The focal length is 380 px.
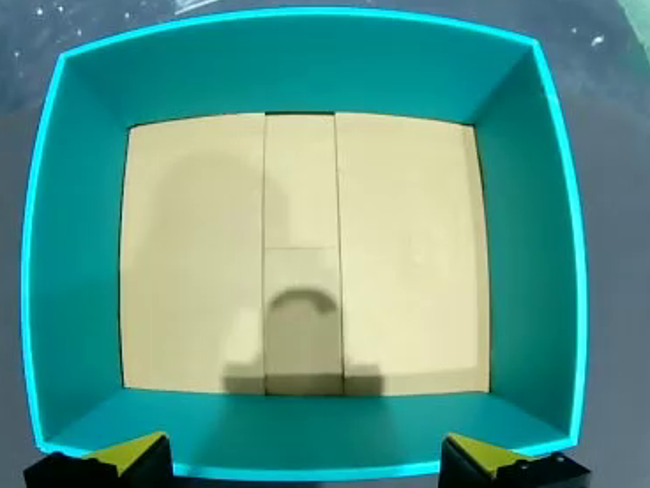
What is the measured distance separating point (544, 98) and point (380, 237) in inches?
7.40

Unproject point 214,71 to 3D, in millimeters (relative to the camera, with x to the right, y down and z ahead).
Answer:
(-90, -147, 280)

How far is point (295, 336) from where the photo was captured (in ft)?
1.045

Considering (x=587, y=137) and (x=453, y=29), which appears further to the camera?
(x=587, y=137)

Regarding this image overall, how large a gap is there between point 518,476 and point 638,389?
466 mm

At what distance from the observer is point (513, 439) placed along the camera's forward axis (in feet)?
0.650

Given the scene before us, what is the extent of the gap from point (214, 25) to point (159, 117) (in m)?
0.143

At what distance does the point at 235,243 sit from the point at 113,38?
210 millimetres

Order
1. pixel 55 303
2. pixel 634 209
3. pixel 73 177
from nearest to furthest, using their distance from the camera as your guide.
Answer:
pixel 55 303, pixel 73 177, pixel 634 209

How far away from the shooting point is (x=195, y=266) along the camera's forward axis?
0.326m

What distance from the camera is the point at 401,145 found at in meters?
0.349

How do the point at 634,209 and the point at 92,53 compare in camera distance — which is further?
the point at 634,209

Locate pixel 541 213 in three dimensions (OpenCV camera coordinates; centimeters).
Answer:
(16.0, -2.9, 24.6)

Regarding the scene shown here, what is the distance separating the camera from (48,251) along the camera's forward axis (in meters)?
0.215

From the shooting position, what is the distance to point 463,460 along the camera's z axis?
8.0 centimetres

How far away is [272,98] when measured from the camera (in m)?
0.326

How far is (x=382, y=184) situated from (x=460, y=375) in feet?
0.630

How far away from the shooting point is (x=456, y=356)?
12.63 inches

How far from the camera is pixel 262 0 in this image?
0.381 metres

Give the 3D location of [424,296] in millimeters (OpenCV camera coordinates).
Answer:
(90, 46, 329)

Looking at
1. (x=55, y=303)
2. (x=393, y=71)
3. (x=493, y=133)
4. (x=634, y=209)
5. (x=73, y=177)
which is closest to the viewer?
(x=55, y=303)

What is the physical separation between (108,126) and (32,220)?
0.465 ft
